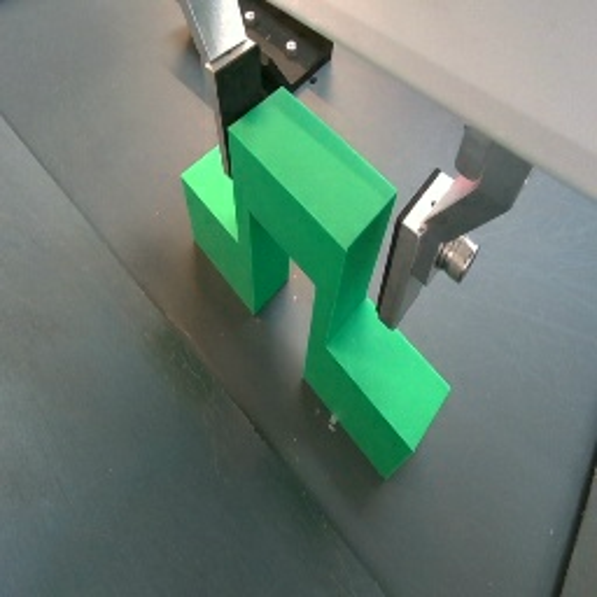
[request] I want to know how far the spot at pixel (416, 385) is from the camera. [centimeters]
[reply] 15.7
[request] Given the spot at pixel (332, 315) and the spot at pixel (99, 211), return the one closer to the camera.
[reply] spot at pixel (332, 315)
[request] Estimate the real-world distance between the spot at pixel (367, 110) and the spot at pixel (80, 551). [centimeters]
[reply] 29.5
[request] delta depth the spot at pixel (367, 110) vs the spot at pixel (301, 388) (centimeters)?
[reply] 9.8
[request] What's the z-distance of the spot at pixel (595, 374) from the camera (centimeters)?
[reply] 21.8
[request] What's the depth to the spot at pixel (80, 551) (centimeters)?
[reply] 16.1
[request] Estimate how far the spot at pixel (416, 385) lies from the spot at pixel (99, 211) in the physical scene. [centimeters]
[reply] 22.2
